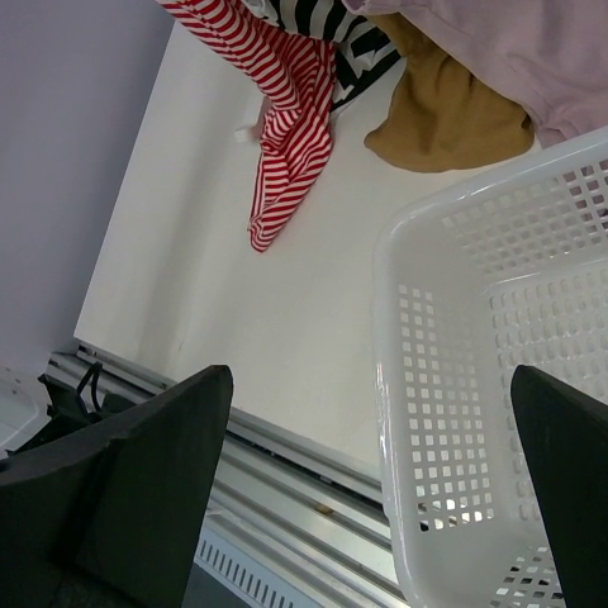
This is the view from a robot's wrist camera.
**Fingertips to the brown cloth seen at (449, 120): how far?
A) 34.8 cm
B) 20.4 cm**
A)

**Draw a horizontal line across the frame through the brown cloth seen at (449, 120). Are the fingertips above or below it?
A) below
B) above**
A)

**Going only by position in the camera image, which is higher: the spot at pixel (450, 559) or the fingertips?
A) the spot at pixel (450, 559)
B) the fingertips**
B)

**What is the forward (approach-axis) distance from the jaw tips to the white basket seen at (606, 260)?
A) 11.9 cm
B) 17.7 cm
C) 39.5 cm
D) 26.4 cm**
B)

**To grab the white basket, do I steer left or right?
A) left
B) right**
B)

